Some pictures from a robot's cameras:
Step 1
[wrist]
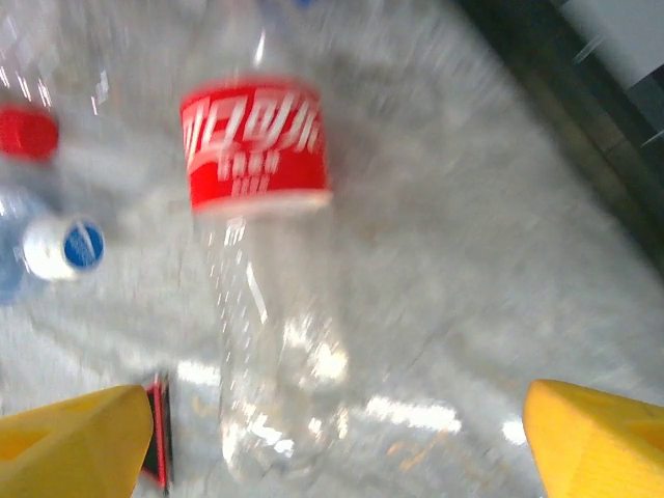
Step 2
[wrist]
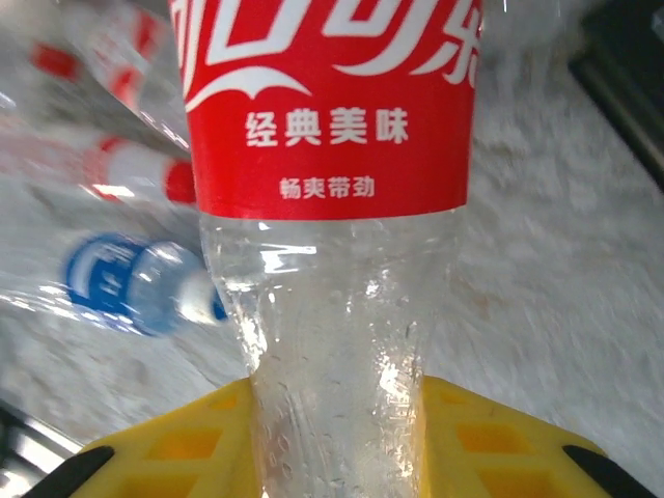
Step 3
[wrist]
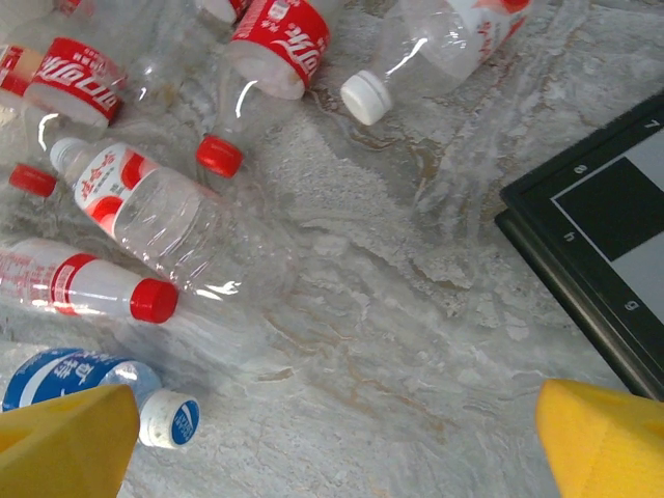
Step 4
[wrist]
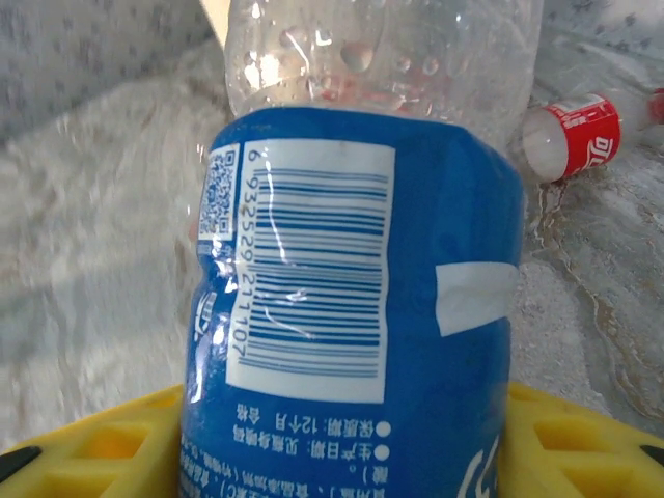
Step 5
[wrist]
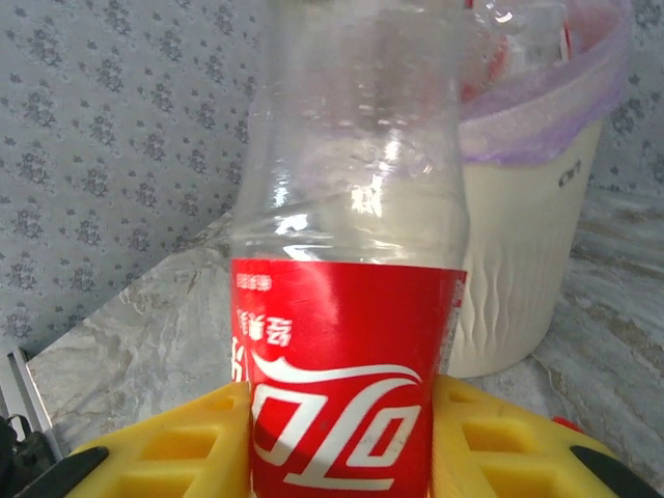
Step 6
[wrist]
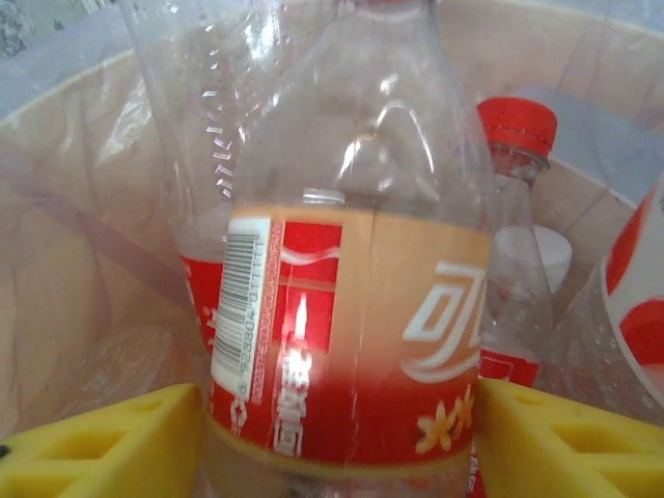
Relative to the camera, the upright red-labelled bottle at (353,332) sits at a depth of 2.8 inches.
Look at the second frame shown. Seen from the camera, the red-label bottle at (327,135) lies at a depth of 2.5 inches.
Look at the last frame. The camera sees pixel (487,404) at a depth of 3.3 inches.
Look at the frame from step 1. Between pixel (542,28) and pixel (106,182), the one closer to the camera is pixel (542,28).
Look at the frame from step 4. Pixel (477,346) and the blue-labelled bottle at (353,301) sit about 0.8 inches from each other.
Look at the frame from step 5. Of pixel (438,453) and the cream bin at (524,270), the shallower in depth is pixel (438,453).
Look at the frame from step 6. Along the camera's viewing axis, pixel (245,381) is 3.2 inches out.
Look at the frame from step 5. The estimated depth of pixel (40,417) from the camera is 21.4 inches.
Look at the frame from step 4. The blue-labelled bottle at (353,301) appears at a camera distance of 2.3 inches.
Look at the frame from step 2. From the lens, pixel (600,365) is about 7.4 inches away.
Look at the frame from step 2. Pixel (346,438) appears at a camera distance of 2.9 inches.
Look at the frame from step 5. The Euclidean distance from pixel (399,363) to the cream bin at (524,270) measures 11.1 inches.
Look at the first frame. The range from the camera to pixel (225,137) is 6.1 inches.
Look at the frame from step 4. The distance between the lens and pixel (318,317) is 2.2 inches.
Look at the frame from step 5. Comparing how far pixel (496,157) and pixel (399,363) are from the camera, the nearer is pixel (399,363).
